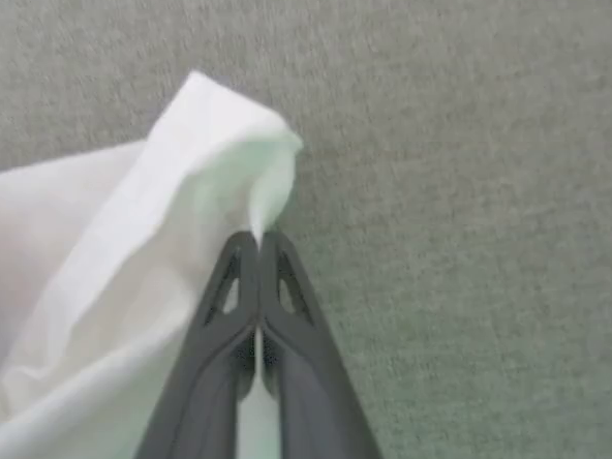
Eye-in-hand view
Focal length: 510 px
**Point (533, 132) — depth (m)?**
0.141 metres

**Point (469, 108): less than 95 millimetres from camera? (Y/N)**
N

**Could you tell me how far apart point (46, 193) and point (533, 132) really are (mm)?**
132 millimetres

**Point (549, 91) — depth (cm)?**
14.4 centimetres

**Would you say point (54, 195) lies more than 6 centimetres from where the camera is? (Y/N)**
Y

